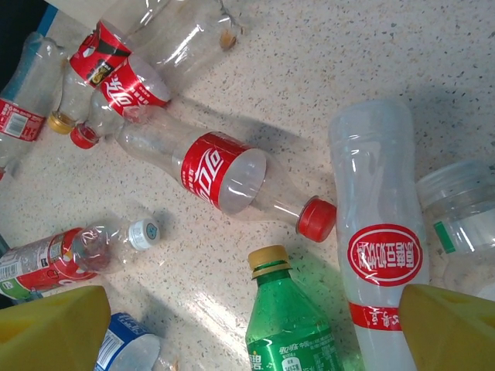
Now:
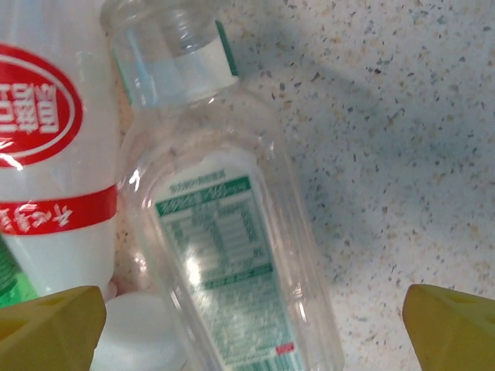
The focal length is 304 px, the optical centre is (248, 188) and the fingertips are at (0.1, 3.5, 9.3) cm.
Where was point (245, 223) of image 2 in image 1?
out of view
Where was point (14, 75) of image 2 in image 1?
[396, 238]
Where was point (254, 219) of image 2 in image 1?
out of view
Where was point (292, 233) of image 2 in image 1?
out of view
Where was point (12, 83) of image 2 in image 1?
[396, 242]
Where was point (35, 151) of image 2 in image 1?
[402, 278]
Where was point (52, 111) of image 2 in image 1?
[411, 256]
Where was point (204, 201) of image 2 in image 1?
out of view
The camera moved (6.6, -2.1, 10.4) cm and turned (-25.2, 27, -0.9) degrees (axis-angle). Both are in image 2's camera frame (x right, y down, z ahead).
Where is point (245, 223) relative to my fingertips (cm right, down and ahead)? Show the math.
Match in image 1: out of view, so can't triangulate
Estimated depth ~ 9.0 cm
Right of the camera = (x - centre x) * depth / focal length = (245 - 248) * 9.0 / 304 = -0.1 cm
Down from the camera = (y - centre y) * depth / focal length = (223 - 188) * 9.0 / 304 = 1.0 cm
From the fingertips = (right, down, depth) - fingertips = (-0.1, 1.0, 9.0) - (0.1, 3.5, 9.3) = (-0.2, -2.5, -0.3) cm
Between the fingers? no
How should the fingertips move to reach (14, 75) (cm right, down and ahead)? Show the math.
Match in image 1: (396, 238)
Lens distortion: small
Without the rotation = (396, 238) rotated by (25.2, -27, 0.9) degrees = (242, 102)
Shift in x = 242 - 14 = 228 px
Pixels from centre = 242 - 248 = -6 px
Depth = (focal length * move right - pixels from centre * move ahead) / shift = (304 * 6.6 - (-6) * 10.4) / 228 = (2006.4 - (-62.4)) / 228 = 2068.8 / 228 = 9.1 cm
Right of the camera = (x - centre x) * depth / focal length = (14 - 248) * 9.1 / 304 = -7.0 cm
Down from the camera = (y - centre y) * depth / focal length = (75 - 188) * 9.1 / 304 = -3.4 cm
From the fingertips = (right, down, depth) - fingertips = (-7.0, -3.4, 9.1) - (0.1, 3.5, 9.3) = (-7.1, -6.9, -0.2) cm
Between the fingers? no
